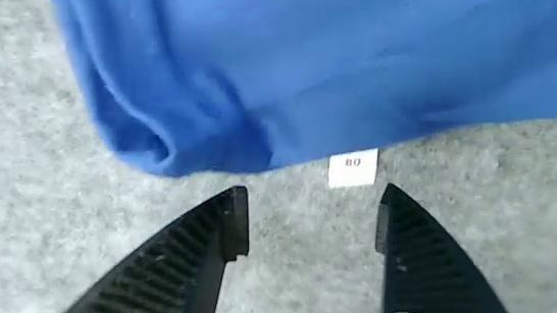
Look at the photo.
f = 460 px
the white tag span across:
1.5 centimeters
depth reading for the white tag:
14.8 centimeters
